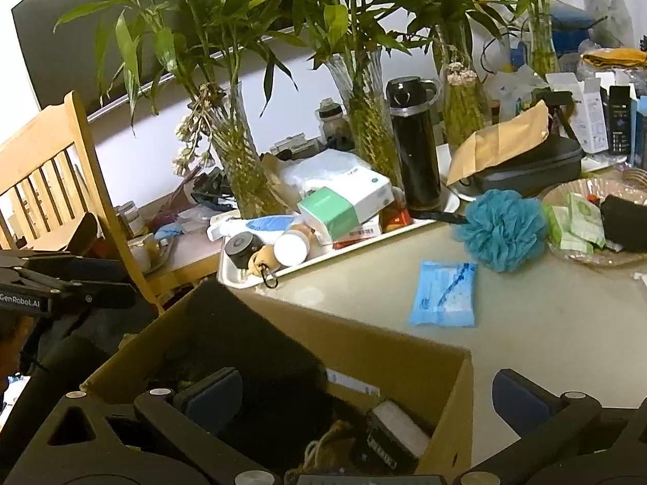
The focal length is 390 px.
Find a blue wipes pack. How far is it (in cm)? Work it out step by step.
Location: (444, 294)
Endpoints: (415, 293), (474, 295)
Size in pixels = √((474 − 415)² + (295 − 293)²) = 59 px
Real size ≈ 7.6 cm
Distance = focal length × real size ÷ size in pixels = 390 × 7.6 ÷ 59 = 50.2 cm
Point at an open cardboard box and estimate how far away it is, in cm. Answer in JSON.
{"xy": [400, 358], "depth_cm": 24.6}
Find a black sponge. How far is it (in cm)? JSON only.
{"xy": [639, 225], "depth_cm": 43.5}
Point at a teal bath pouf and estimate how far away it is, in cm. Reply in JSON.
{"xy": [506, 229], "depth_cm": 46.7}
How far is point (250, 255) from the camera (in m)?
0.641
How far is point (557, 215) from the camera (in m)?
0.525
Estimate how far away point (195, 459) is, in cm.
6.0
